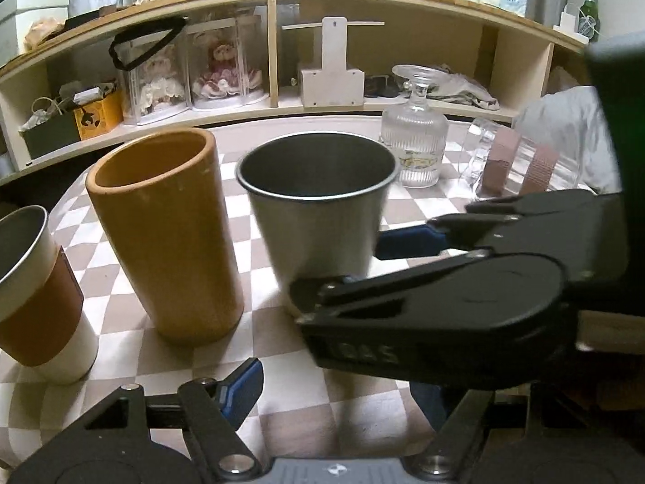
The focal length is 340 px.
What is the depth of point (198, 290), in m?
0.18
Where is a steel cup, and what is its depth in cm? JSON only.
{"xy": [318, 218], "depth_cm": 14.8}
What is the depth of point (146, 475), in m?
0.05
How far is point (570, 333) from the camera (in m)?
0.07
